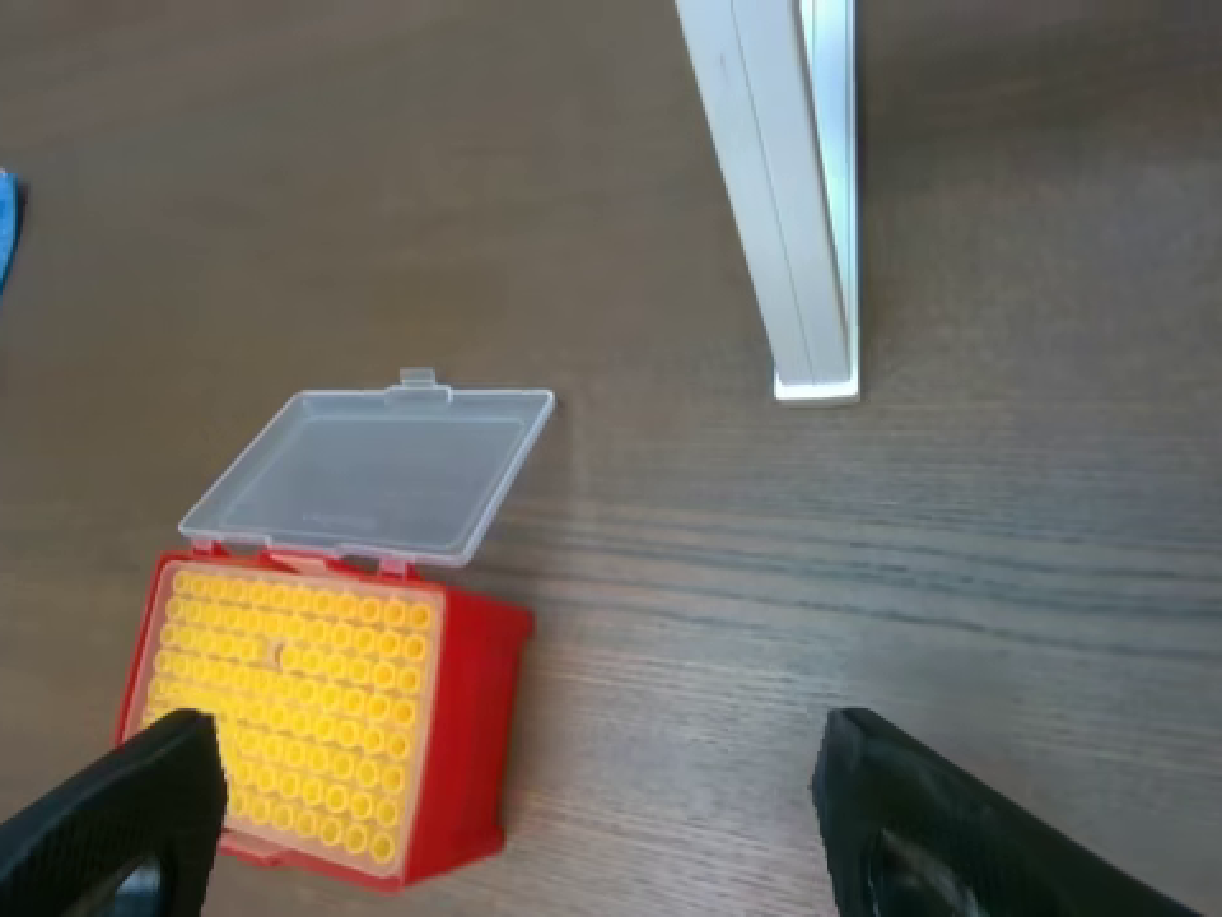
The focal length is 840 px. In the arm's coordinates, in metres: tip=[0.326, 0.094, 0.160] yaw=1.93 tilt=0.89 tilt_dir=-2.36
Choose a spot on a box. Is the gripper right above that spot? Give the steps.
Box: pixel (332, 701)
Spot straight below the gripper: (784, 742)
Error right in the picture ≈ -0.124 m
Error up in the picture ≈ 0.009 m
Picture right, in the arm's axes = (cos(yaw), sin(yaw)) = (cos(1.93), sin(1.93)) = (-0.352, 0.936)
Picture up, in the arm's axes = (-sin(yaw), cos(yaw)) = (-0.936, -0.352)
Move = error right × picture right + error up × picture up = -0.124 × (-0.352, 0.936) + 0.009 × (-0.936, -0.352) = (0.035, -0.119) m
Target = tip + move = (0.326, 0.094) + (0.035, -0.119) = (0.361, -0.025) m
Distance to move = √(0.035² + (-0.119)²) = 0.124 m
Lined up (within 0.02 m)? 0.124 ≥ 0.02, so no
